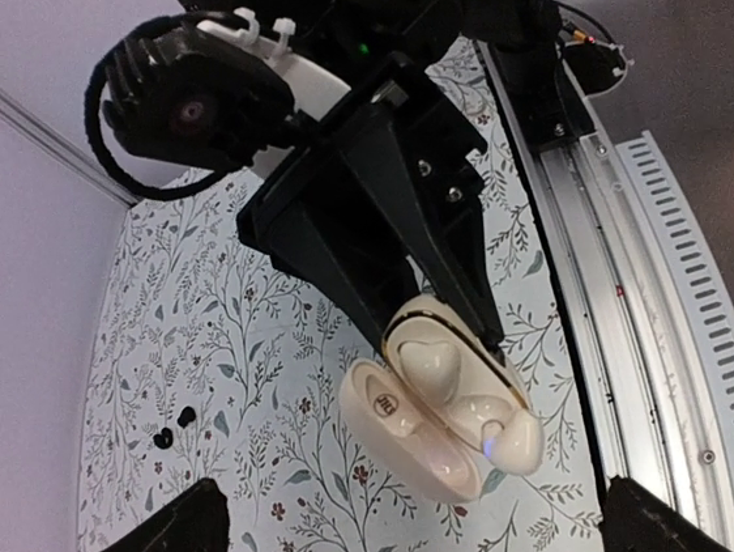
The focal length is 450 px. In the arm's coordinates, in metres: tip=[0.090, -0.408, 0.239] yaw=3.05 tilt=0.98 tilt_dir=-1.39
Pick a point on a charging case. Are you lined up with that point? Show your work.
Charging case: at (427, 414)
Where the gripper would land, going straight down: (446, 506)
Error right in the image ≈ -0.004 m
Error up in the image ≈ 0.027 m
Image right, in the arm's axes = (cos(yaw), sin(yaw)) = (cos(3.05), sin(3.05)) = (-0.996, 0.091)
Image up, in the arm's axes = (-sin(yaw), cos(yaw)) = (-0.091, -0.996)
Move = error right · image right + error up · image up = -0.004 · (-0.996, 0.091) + 0.027 · (-0.091, -0.996) = (0.002, -0.027) m
Goal = tip + move = (0.090, -0.408) + (0.002, -0.027) = (0.092, -0.435) m
Length of the move = √(0.002² + (-0.027)²) = 0.027 m
Lined up (within 0.02 m)? 0.027 ≥ 0.02, so no
